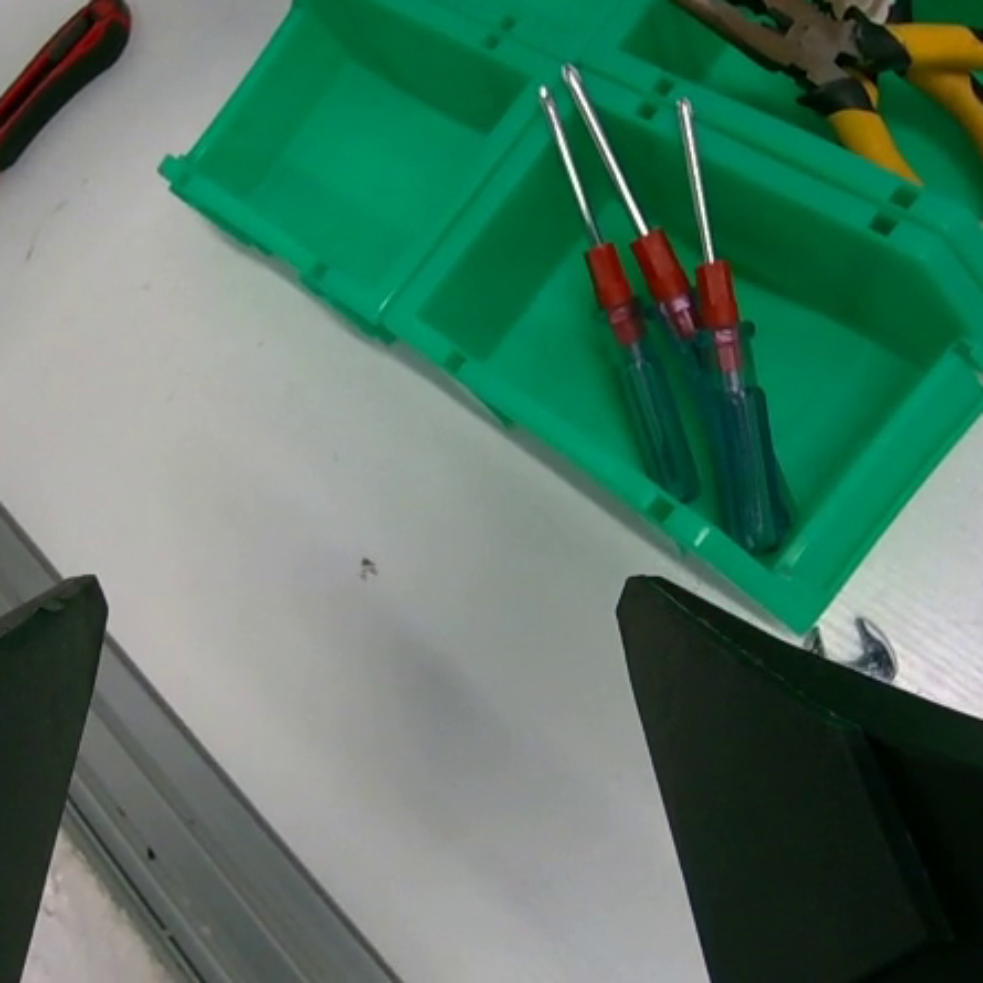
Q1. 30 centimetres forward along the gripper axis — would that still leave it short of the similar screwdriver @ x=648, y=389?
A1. No.

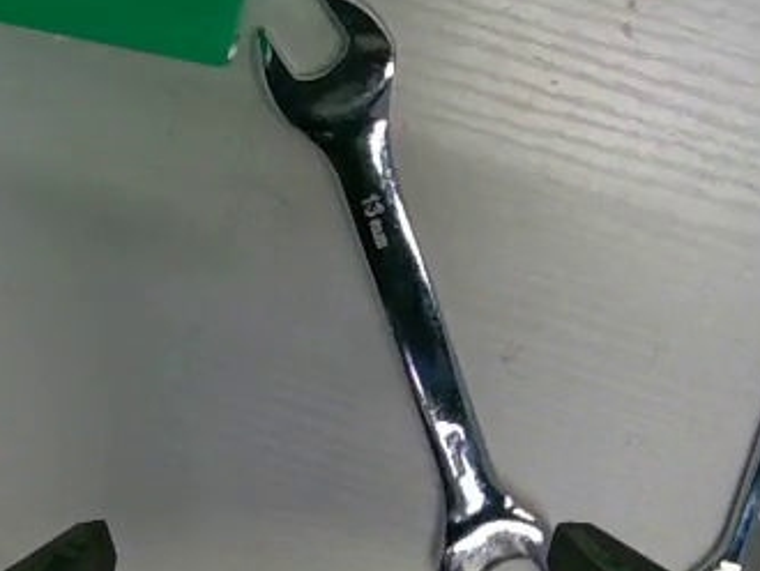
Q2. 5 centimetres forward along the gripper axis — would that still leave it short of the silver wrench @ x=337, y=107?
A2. Yes.

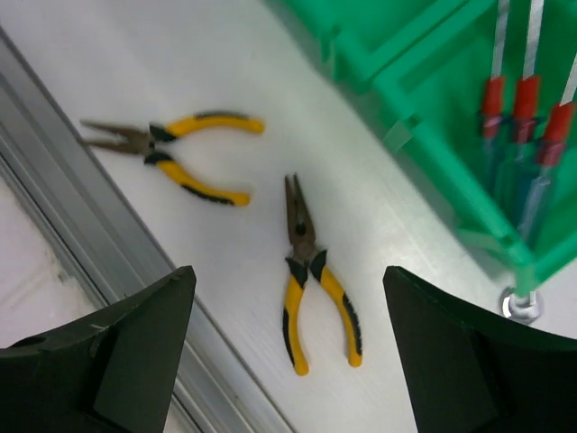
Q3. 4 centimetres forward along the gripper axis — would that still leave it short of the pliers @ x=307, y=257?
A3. Yes.

